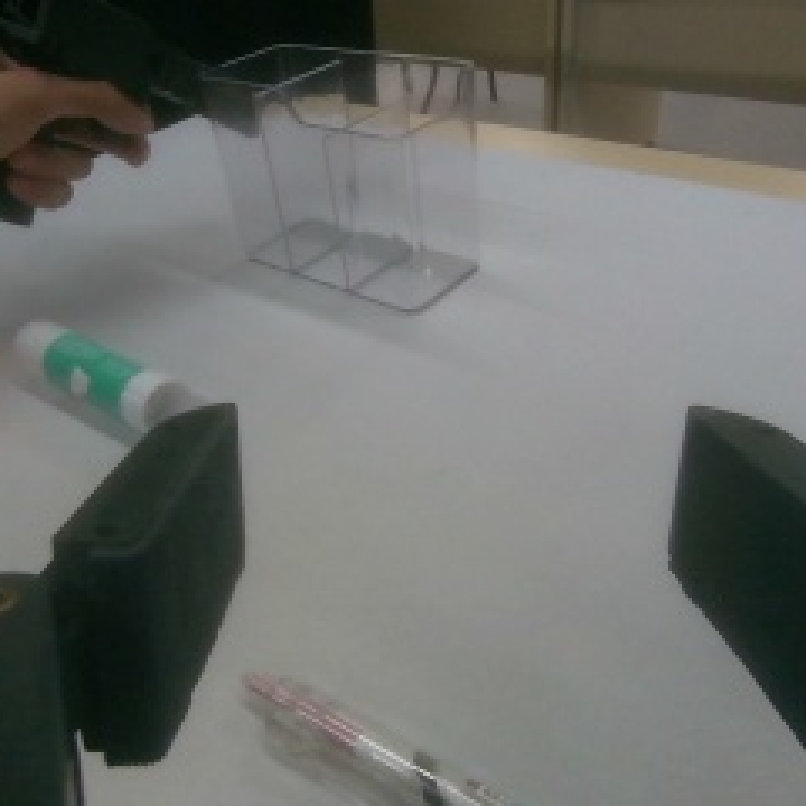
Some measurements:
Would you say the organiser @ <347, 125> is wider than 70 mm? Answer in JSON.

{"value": true}

